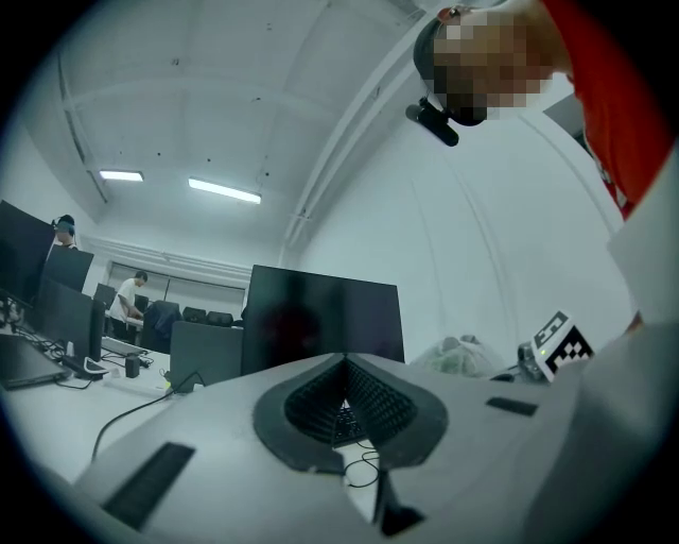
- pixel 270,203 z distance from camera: 3.06 m
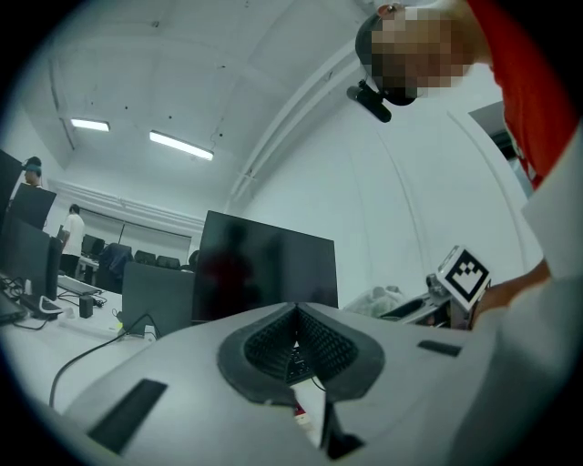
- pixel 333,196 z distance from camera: 1.12 m
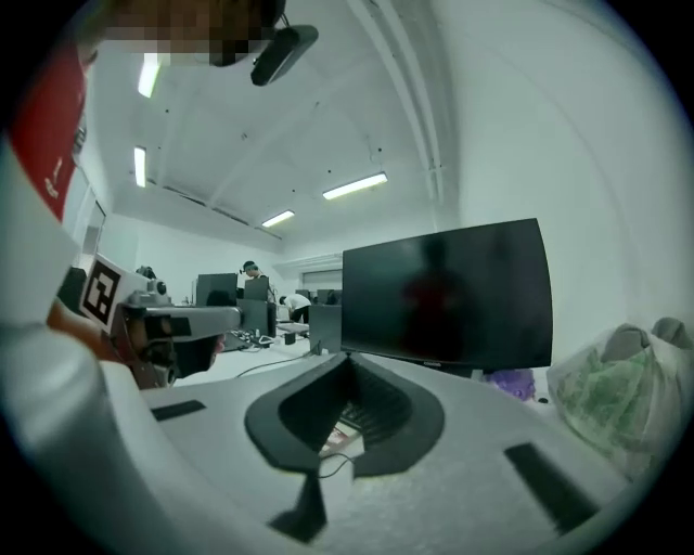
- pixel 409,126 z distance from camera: 1.90 m
